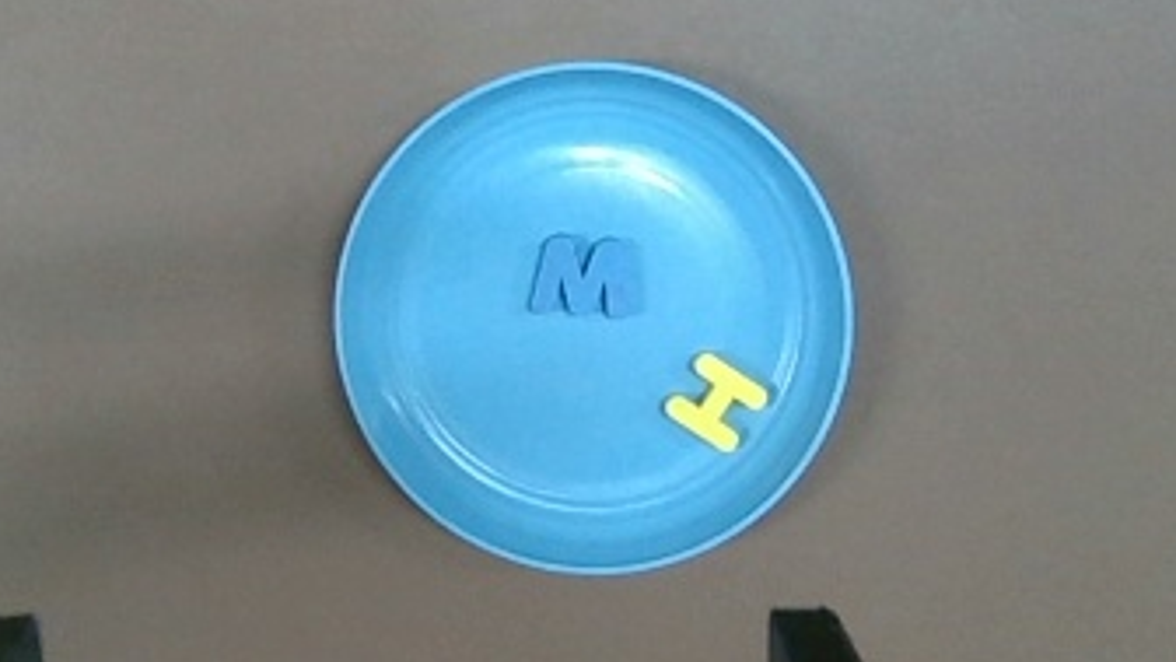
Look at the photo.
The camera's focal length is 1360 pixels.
Hey, how wide's the blue plate at [596, 302]? Give it in metres.
0.197 meters
What's the z-distance of the blue plate at [596, 302] from the camera? Give it in metres.
0.532 meters
